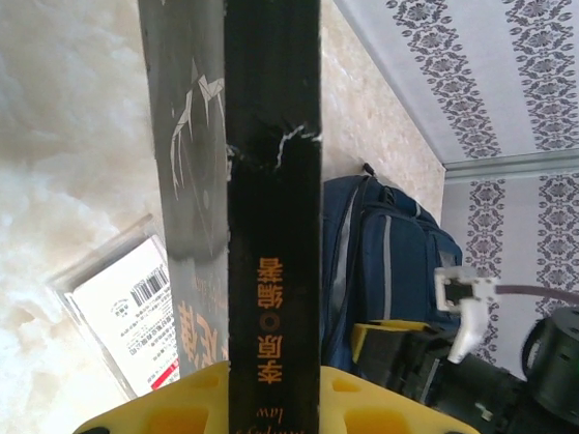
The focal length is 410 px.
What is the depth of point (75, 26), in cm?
25.9
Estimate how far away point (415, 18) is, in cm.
57.0
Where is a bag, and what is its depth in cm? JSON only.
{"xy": [384, 244], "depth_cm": 45.0}
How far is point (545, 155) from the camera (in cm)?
82.2
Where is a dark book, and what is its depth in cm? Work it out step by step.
Position in the image: (271, 22)
Endpoints: (230, 234), (319, 233)
Apparent size = √((319 − 230)² + (234 − 233)²) = 89 px
Real size ≈ 1.2 cm
Depth = focal length × real size / apparent size = 410 × 1.2 / 89 = 5.5 cm
